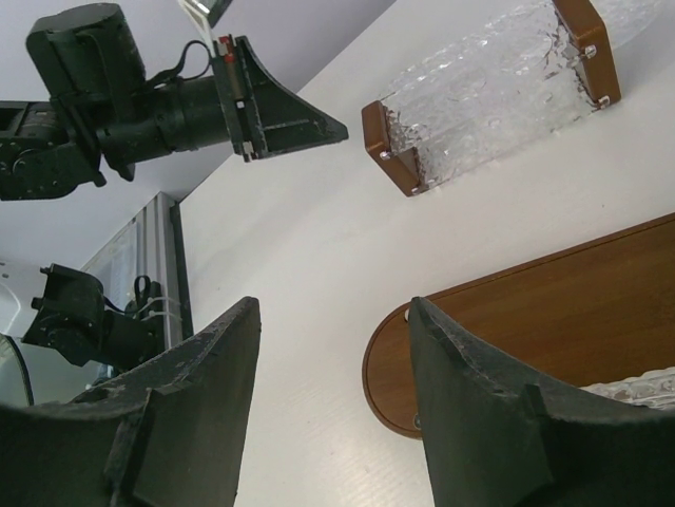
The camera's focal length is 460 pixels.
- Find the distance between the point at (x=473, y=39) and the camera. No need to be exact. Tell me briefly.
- Looking through the camera, the point at (x=473, y=39) is about 0.49 m away.
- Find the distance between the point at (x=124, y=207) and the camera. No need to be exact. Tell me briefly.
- Looking through the camera, the point at (x=124, y=207) is about 0.79 m away.
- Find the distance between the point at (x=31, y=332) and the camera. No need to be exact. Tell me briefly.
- Looking through the camera, the point at (x=31, y=332) is about 0.47 m away.
